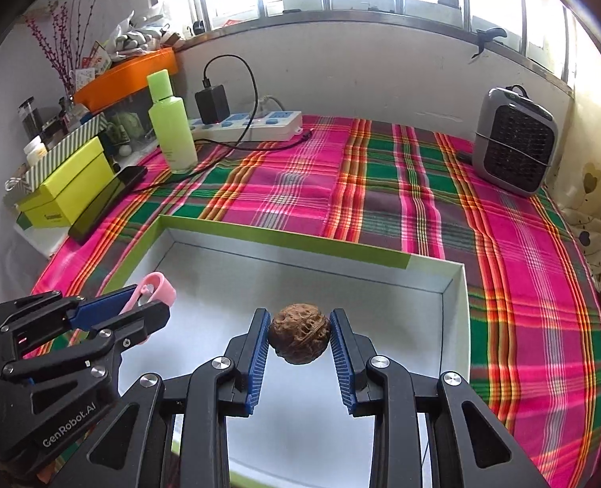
Input: how far between the spot at (x=310, y=53) and the spot at (x=293, y=123)
[cm] Tell me briefly.
Output: Estimated: 21.5 cm.
Input: 40 cm — is the spot at (x=271, y=219) closer than that to the camera?
Output: yes
Input: Estimate the camera's range to the spot at (x=310, y=53). [cm] Answer in a sentence.
Output: The spot at (x=310, y=53) sits about 38.6 cm away.
Input: Using depth, how far is the spot at (x=248, y=144) from the spot at (x=369, y=237) in cm? Answer in a sentence.
Output: It's about 24.8 cm.
